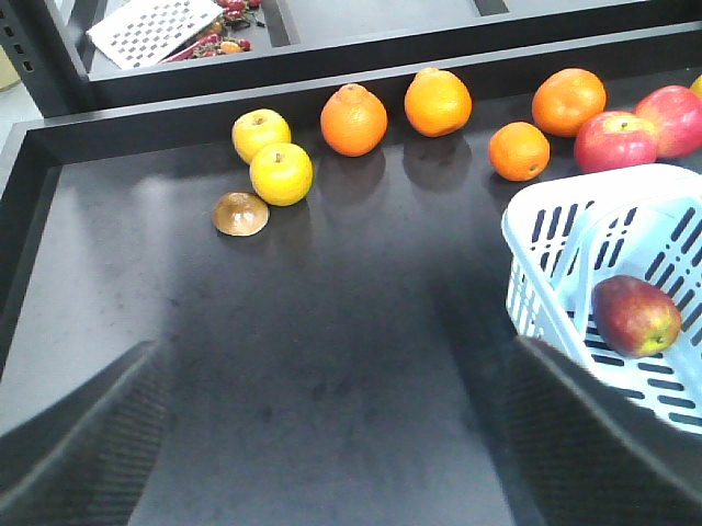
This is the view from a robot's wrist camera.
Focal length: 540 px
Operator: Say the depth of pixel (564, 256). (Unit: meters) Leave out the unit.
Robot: 0.558
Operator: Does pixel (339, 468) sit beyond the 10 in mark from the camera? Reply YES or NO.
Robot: YES
